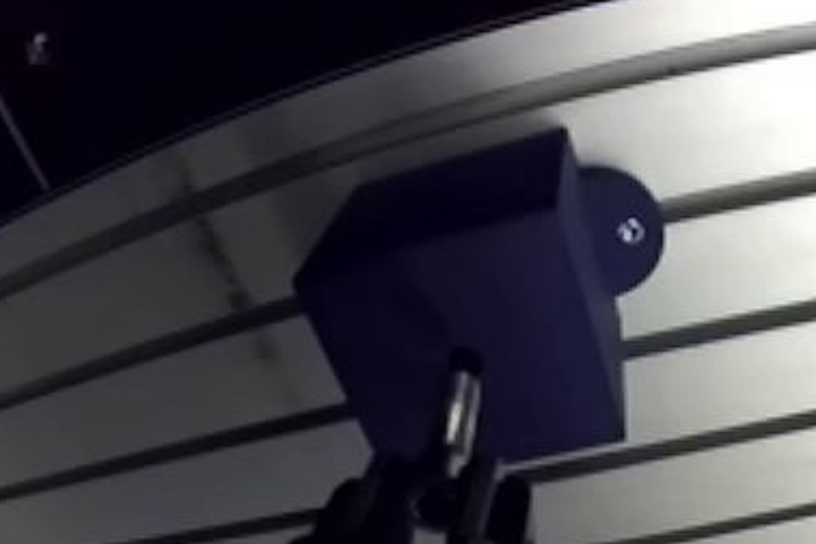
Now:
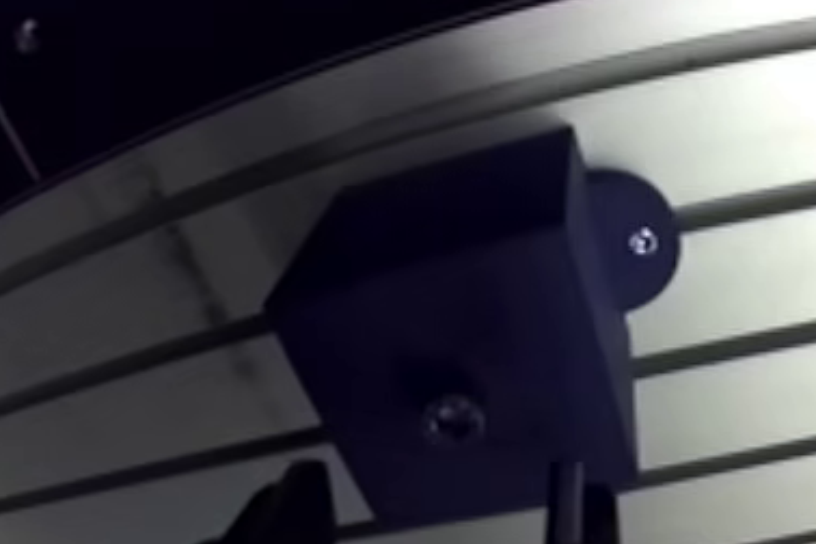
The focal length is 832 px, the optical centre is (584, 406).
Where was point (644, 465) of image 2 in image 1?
[629, 442]
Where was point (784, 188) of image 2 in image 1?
[760, 183]
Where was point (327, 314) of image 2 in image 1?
[349, 288]
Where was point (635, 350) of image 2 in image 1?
[625, 332]
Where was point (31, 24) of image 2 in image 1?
[42, 38]
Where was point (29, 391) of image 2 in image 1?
[58, 376]
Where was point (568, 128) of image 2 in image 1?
[562, 129]
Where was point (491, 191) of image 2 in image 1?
[494, 182]
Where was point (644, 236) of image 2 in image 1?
[631, 226]
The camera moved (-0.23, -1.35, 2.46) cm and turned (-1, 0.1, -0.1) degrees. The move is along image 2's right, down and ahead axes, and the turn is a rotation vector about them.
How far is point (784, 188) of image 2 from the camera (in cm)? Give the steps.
Match in image 1: (760, 183)
Lens distortion: too large to triangulate
Depth by eye ~ 24.5 cm
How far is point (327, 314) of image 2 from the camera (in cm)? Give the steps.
Match in image 1: (349, 288)
Lens distortion: too large to triangulate
Depth by eye ~ 18.4 cm
